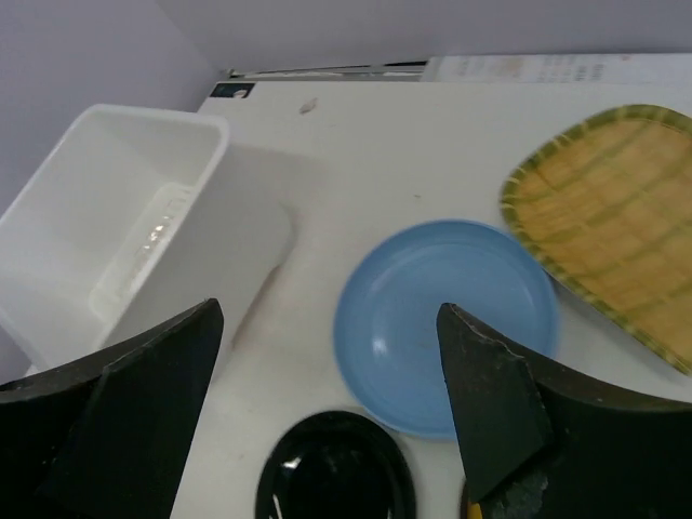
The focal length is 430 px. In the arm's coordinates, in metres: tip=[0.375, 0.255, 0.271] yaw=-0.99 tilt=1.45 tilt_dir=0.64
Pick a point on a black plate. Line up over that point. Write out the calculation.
Black plate: pixel (335, 467)
Where the gripper would land: (475, 431)
Gap right in the image ≈ -0.122 m
Gap up in the image ≈ -0.022 m
Image right, in the arm's axes = (cos(yaw), sin(yaw)) = (cos(-0.99), sin(-0.99)) = (0.549, -0.836)
Image up, in the arm's axes = (-sin(yaw), cos(yaw)) = (0.836, 0.549)
Move = gap right × image right + gap up × image up = -0.122 × (0.549, -0.836) + (-0.022) × (0.836, 0.549) = (-0.085, 0.090) m
New position = tip + move = (0.375, 0.255) + (-0.085, 0.090) = (0.290, 0.345) m
Distance to move = √((-0.085)² + 0.090²) = 0.124 m
Already lined up (within 0.02 m)? 0.124 ≥ 0.02, so no
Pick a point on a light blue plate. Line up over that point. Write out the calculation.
Light blue plate: pixel (467, 264)
Where the gripper would land: (475, 431)
Gap right in the image ≈ 0.016 m
Gap up in the image ≈ 0.147 m
Image right, in the arm's axes = (cos(yaw), sin(yaw)) = (cos(-0.99), sin(-0.99)) = (0.549, -0.836)
Image up, in the arm's axes = (-sin(yaw), cos(yaw)) = (0.836, 0.549)
Move = gap right × image right + gap up × image up = 0.016 × (0.549, -0.836) + 0.147 × (0.836, 0.549) = (0.132, 0.067) m
New position = tip + move = (0.375, 0.255) + (0.132, 0.067) = (0.507, 0.322) m
Distance to move = √(0.132² + 0.067²) = 0.148 m
Already lined up (within 0.02 m)? 0.148 ≥ 0.02, so no
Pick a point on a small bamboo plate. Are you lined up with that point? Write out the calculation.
Small bamboo plate: pixel (597, 204)
Where the gripper would land: (475, 431)
Gap right in the image ≈ 0.135 m
Gap up in the image ≈ 0.175 m
Image right, in the arm's axes = (cos(yaw), sin(yaw)) = (cos(-0.99), sin(-0.99)) = (0.549, -0.836)
Image up, in the arm's axes = (-sin(yaw), cos(yaw)) = (0.836, 0.549)
Move = gap right × image right + gap up × image up = 0.135 × (0.549, -0.836) + 0.175 × (0.836, 0.549) = (0.220, -0.017) m
New position = tip + move = (0.375, 0.255) + (0.220, -0.017) = (0.595, 0.238) m
Distance to move = √(0.220² + (-0.017)²) = 0.221 m
Lined up (within 0.02 m)? 0.221 ≥ 0.02, so no
